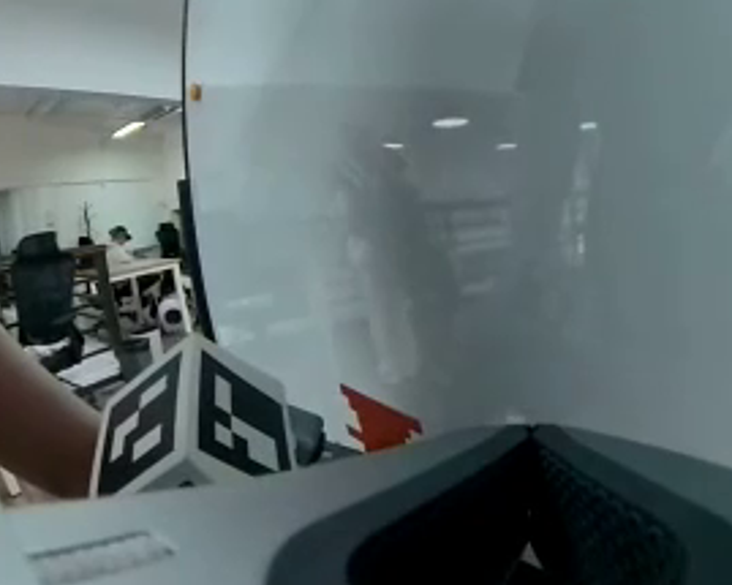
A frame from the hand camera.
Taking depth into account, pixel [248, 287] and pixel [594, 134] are 47.5 cm apart.
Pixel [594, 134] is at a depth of 12.9 cm.
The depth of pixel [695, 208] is 10.4 cm.
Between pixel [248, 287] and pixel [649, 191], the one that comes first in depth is pixel [649, 191].
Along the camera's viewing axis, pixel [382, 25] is 22.1 cm out.
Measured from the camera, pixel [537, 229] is 16.3 cm away.
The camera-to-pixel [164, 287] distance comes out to 471.1 cm.
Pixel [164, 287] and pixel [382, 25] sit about 500.3 cm from each other.
